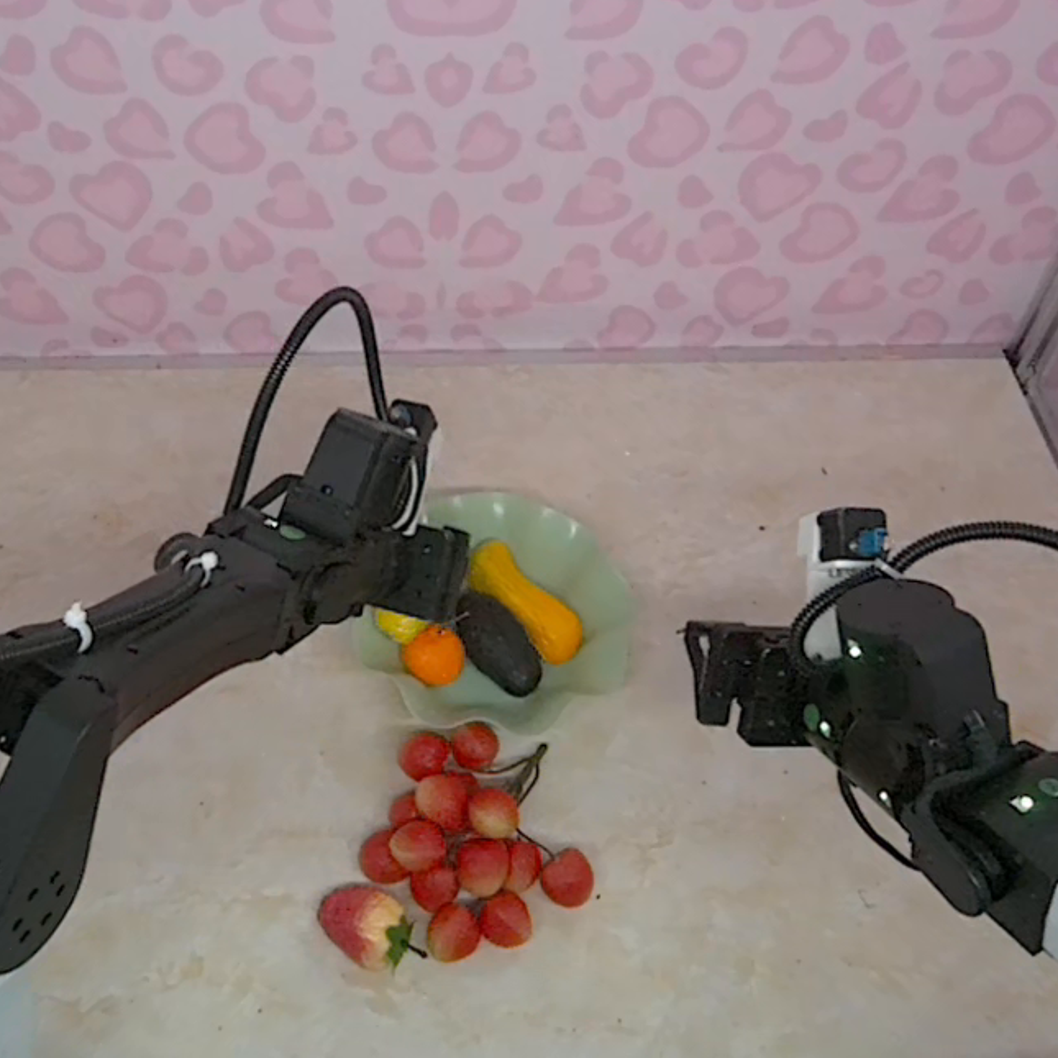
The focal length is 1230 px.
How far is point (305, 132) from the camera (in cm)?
107.5
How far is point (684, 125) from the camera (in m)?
1.075
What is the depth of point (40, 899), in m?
0.524
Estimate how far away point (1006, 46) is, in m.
1.018
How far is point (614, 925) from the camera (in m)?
0.876
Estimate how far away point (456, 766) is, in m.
0.918
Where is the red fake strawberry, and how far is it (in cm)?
(371, 925), 83.4 cm
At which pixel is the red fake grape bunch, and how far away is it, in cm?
(455, 840), 86.7 cm
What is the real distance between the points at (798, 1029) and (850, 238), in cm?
70.6
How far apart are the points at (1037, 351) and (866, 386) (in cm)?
18.6
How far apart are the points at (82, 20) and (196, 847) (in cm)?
66.0
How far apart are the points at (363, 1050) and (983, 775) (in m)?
0.450
